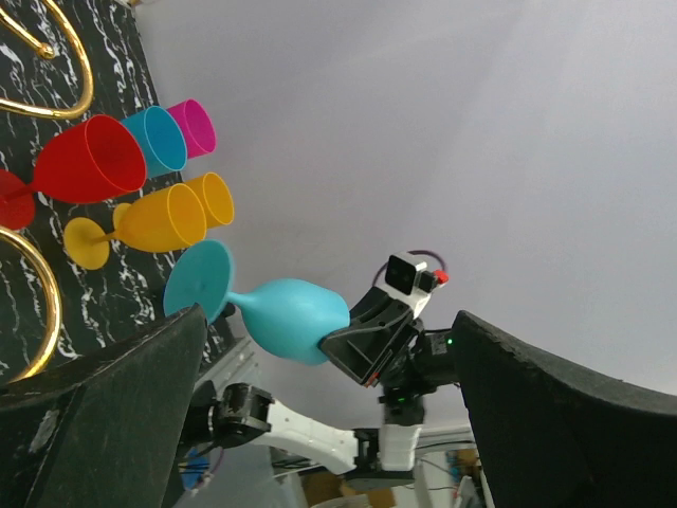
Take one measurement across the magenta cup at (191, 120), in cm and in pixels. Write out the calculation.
Physical span ≈ 7.8 cm
Edge pixels: (183, 102), (205, 153)
Span in the image = √((205 - 183)² + (153 - 102)²) = 56 px
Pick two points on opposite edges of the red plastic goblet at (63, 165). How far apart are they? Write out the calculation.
Physical span ≈ 6.9 cm
Edge pixels: (55, 137), (76, 204)
Span in the image = √((76 - 55)² + (204 - 137)²) = 70 px
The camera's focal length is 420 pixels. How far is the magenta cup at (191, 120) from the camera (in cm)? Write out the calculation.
Distance = focal length × physical span / span in the image = 420 × 7.8 / 56 = 58.5 cm
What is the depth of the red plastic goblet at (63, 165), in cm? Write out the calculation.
Distance = focal length × physical span / span in the image = 420 × 6.9 / 70 = 41.4 cm
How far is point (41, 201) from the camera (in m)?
0.52
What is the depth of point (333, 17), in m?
0.78
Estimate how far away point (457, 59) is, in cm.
73.1
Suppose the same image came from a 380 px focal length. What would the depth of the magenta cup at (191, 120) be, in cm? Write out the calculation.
Distance = focal length × physical span / span in the image = 380 × 7.8 / 56 = 52.9 cm
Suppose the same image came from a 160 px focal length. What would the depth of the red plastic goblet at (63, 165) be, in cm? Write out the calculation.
Distance = focal length × physical span / span in the image = 160 × 6.9 / 70 = 15.8 cm
